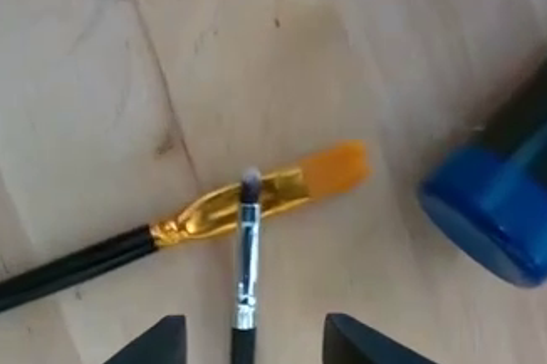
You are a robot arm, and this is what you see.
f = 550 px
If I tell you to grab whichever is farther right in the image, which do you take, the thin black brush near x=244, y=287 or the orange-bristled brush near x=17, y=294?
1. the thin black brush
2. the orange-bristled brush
1
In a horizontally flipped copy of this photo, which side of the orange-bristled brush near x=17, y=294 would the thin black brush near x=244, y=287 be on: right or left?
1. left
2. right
1
